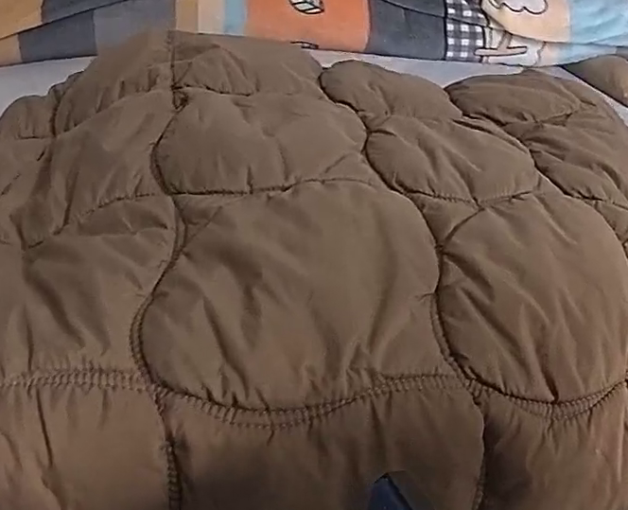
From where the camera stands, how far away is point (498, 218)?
0.228 m

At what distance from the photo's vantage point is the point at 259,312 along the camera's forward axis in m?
0.170

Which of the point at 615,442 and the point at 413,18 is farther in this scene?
the point at 413,18

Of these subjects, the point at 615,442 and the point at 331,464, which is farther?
the point at 615,442

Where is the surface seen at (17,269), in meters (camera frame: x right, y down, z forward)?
(-0.107, 0.004, 0.193)

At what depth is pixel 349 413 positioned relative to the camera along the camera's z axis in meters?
0.159

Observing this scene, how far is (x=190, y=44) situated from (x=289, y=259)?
0.623ft

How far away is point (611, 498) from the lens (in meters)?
0.175

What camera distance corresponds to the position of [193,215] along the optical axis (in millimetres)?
206

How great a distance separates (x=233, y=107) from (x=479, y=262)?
5.34 inches

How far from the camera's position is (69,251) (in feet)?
0.640

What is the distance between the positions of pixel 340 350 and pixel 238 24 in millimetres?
682

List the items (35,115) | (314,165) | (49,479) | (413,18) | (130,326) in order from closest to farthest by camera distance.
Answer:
(49,479)
(130,326)
(314,165)
(35,115)
(413,18)

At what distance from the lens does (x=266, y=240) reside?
19.3 centimetres

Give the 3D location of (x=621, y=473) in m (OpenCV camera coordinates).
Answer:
(0.113, 0.070, 0.175)

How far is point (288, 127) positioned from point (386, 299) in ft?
0.344

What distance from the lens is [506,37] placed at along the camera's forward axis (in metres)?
0.803

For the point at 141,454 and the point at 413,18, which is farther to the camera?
the point at 413,18

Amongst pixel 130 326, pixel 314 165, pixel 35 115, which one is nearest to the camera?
pixel 130 326

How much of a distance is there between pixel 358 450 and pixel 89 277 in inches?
4.02

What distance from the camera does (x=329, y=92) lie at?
0.333 meters

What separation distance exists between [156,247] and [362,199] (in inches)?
3.06

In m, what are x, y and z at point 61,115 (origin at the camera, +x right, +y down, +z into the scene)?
(-0.142, -0.084, 0.309)
